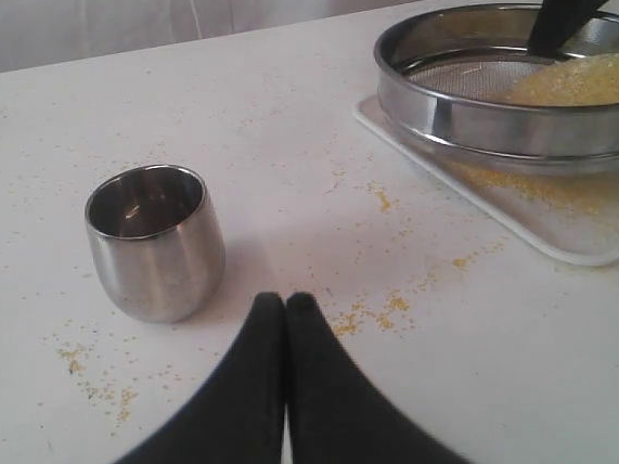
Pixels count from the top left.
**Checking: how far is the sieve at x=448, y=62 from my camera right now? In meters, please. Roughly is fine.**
0.52 meters

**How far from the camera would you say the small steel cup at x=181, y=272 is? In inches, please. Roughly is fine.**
11 inches

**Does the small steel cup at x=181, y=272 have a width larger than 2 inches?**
yes

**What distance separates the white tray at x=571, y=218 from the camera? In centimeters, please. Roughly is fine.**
37 centimeters

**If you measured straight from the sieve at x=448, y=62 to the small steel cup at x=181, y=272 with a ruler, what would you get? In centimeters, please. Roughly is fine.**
36 centimeters

